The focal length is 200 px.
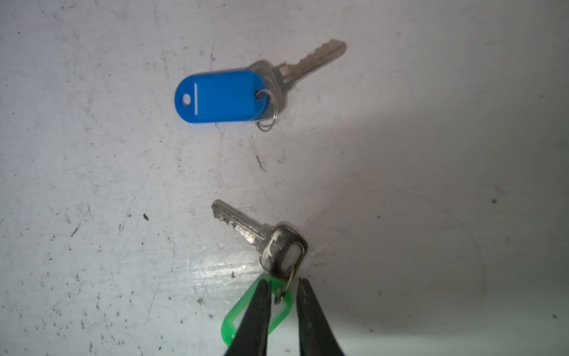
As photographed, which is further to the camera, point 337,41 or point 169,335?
point 169,335

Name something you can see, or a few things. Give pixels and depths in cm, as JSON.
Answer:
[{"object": "green-tagged key", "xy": [243, 227], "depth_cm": 10.5}]

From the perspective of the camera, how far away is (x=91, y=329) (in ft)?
0.41

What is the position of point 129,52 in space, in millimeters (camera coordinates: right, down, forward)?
(-81, -61, 106)

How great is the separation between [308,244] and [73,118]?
0.485 ft

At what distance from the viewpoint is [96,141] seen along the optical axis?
11.4cm

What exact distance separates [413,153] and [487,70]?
0.04 meters

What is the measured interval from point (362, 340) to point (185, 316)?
0.318 ft

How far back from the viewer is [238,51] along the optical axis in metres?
0.10

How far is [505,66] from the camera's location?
8.2cm

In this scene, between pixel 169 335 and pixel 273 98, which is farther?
pixel 169 335

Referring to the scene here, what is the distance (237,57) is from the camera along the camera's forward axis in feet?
0.32

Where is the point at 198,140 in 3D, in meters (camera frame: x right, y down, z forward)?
(-0.044, -0.017, 0.104)

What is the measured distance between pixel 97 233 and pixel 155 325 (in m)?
0.06

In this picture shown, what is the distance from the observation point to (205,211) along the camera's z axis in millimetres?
107

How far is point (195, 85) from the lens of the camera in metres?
0.10

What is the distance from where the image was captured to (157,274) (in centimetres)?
11.5
